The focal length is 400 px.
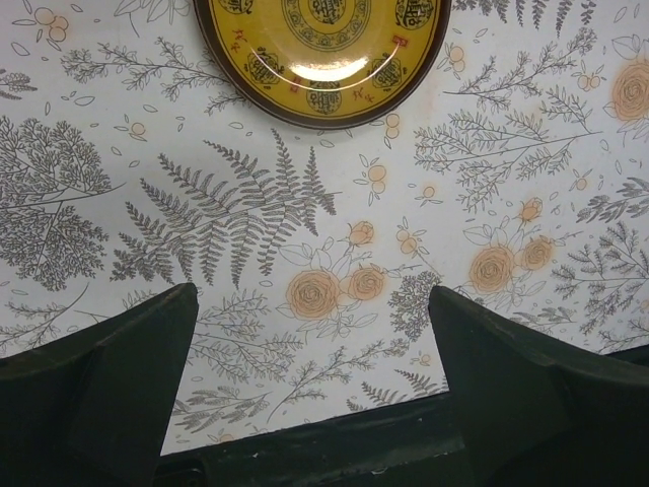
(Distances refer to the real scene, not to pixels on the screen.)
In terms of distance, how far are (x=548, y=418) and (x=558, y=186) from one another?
0.943ft

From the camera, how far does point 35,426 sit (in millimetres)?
65

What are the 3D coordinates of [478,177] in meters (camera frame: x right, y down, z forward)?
(0.120, -0.052, 0.294)

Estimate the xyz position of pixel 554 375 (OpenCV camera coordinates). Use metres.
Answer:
(0.044, 0.024, 0.073)

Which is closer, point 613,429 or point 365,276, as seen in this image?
point 613,429

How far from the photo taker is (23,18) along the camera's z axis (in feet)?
0.699

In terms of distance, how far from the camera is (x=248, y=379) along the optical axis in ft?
0.995

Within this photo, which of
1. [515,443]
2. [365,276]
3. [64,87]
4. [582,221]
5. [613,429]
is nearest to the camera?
[613,429]

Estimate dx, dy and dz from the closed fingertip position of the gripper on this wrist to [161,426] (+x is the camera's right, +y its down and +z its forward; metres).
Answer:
(-0.045, 0.035, -0.032)

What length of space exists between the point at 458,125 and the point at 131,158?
0.720 ft

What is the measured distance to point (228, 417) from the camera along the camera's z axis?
309 mm

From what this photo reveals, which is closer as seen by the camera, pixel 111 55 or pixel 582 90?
pixel 111 55

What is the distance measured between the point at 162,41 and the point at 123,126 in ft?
0.180

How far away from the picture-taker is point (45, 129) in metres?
0.230

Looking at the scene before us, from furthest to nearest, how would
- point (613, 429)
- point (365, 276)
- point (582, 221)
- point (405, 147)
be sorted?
point (582, 221), point (365, 276), point (405, 147), point (613, 429)

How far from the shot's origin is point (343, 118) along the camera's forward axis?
247 mm

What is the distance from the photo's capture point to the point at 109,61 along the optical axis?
8.91 inches

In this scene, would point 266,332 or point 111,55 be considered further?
point 266,332

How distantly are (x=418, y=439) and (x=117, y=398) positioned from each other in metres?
0.329

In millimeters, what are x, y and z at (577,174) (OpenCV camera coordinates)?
(206, -58, 310)

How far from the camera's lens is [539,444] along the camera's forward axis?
3.07 inches

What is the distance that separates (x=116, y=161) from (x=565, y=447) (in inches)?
10.06

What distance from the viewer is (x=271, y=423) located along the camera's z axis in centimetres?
31.9

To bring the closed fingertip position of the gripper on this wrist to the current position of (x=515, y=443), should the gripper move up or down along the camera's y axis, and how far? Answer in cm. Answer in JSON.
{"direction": "down", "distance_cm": 2.6}

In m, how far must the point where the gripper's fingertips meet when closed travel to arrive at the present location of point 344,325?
0.164

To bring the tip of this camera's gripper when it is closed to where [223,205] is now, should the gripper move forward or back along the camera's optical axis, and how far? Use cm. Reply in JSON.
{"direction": "forward", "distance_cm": 11.3}

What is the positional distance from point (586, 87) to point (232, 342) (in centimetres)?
32.2
